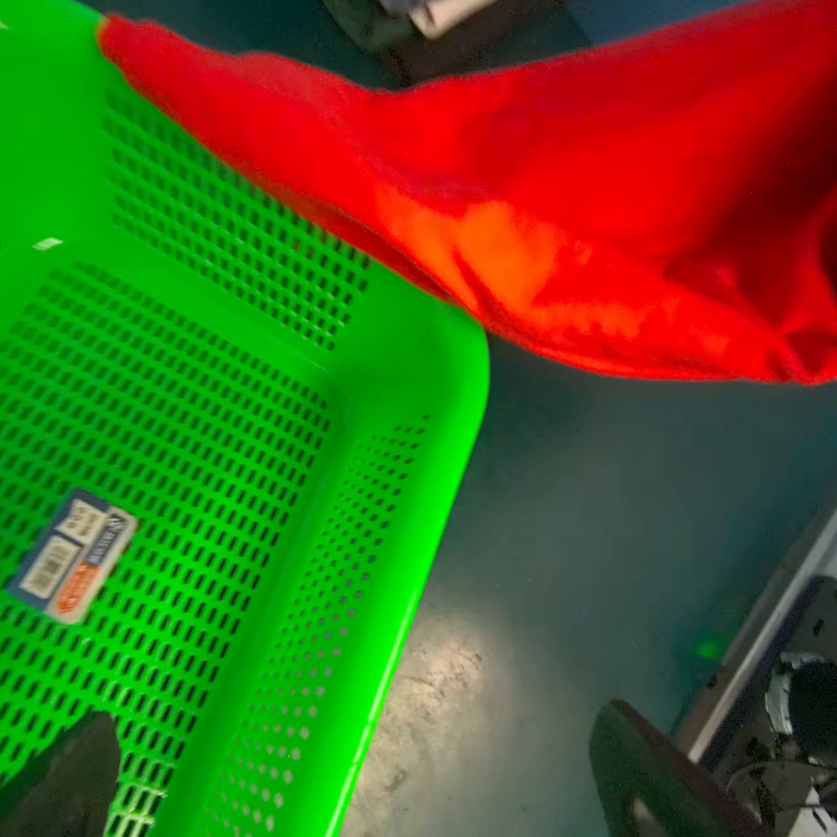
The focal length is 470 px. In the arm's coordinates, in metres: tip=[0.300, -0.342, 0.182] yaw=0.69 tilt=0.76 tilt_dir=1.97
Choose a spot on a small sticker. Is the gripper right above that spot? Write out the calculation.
Small sticker: at (72, 559)
Where the gripper would land: (265, 616)
Gap right in the image: about -0.094 m
Gap up in the image: about 0.027 m
Image right, in the arm's axes = (cos(yaw), sin(yaw)) = (cos(0.69), sin(0.69)) = (0.771, 0.637)
Image up, in the arm's axes = (-sin(yaw), cos(yaw)) = (-0.637, 0.771)
Move = gap right * image right + gap up * image up = -0.094 * (0.771, 0.637) + 0.027 * (-0.637, 0.771) = (-0.090, -0.039) m
Goal = tip + move = (0.300, -0.342) + (-0.090, -0.039) = (0.210, -0.381) m
Distance to move = sqrt((-0.090)^2 + (-0.039)^2) = 0.098 m
Lined up (within 0.02 m)? 0.098 >= 0.02, so no
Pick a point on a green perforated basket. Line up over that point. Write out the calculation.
Green perforated basket: at (6, 309)
Where the gripper would land: (265, 616)
Gap right in the image: about -0.140 m
Gap up in the image: about 0.145 m
Image right, in the arm's axes = (cos(yaw), sin(yaw)) = (cos(0.69), sin(0.69)) = (0.771, 0.637)
Image up, in the arm's axes = (-sin(yaw), cos(yaw)) = (-0.637, 0.771)
Move = gap right * image right + gap up * image up = -0.140 * (0.771, 0.637) + 0.145 * (-0.637, 0.771) = (-0.200, 0.023) m
Goal = tip + move = (0.300, -0.342) + (-0.200, 0.023) = (0.100, -0.319) m
Distance to move = sqrt((-0.200)^2 + 0.023^2) = 0.201 m
Lined up before the move (within 0.02 m)? 0.201 >= 0.02, so no
